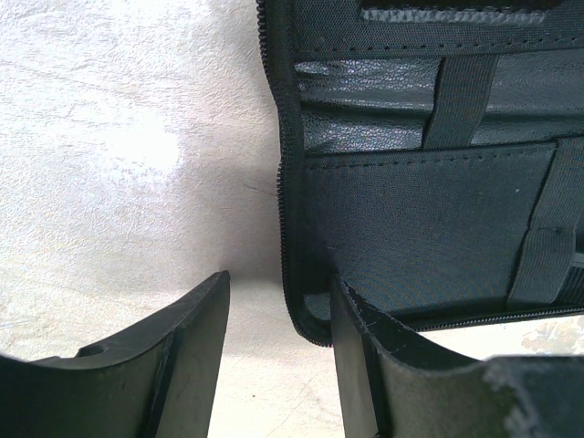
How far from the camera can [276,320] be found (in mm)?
162

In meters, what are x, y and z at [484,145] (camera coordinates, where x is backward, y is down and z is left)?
(-0.122, -0.026, -0.065)

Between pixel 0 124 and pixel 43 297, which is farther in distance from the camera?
pixel 43 297

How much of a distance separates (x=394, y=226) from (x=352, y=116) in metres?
0.04

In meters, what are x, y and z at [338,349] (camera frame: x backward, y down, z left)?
(-0.114, 0.041, -0.013)

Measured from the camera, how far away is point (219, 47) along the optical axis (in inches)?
4.21

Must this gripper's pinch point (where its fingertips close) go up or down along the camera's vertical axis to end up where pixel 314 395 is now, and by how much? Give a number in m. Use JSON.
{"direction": "down", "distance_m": 0.069}

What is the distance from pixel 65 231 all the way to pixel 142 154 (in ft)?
0.15

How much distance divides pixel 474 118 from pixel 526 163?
1.14 inches

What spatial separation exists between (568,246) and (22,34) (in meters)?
0.21

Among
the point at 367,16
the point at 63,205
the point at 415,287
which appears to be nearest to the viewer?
the point at 367,16

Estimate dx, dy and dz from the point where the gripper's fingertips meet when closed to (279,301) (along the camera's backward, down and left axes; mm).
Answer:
(-8, 11, 0)

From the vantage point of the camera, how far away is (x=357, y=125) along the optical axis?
0.12 m

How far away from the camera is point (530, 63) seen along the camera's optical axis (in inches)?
4.18

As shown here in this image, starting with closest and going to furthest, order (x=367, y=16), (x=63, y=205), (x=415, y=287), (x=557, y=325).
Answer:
(x=367, y=16), (x=63, y=205), (x=415, y=287), (x=557, y=325)

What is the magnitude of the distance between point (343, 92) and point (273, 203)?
0.05 meters

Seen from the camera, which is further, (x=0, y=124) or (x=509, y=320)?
(x=509, y=320)

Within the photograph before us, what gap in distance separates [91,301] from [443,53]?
16.0 cm

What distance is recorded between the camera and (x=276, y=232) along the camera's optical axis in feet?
0.46

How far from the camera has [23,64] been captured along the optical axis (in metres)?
0.10

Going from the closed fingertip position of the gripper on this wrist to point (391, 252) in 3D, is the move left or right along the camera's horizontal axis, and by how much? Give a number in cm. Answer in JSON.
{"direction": "right", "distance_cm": 4.4}

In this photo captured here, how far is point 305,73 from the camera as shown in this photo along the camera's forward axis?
0.345ft

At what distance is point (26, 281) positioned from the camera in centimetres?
14.1

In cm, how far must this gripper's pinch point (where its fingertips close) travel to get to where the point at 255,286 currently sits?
1.1

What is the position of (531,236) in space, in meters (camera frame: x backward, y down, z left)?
(-0.142, 0.006, -0.094)

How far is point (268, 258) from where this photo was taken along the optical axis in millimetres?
145

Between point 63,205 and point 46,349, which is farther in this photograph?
point 46,349
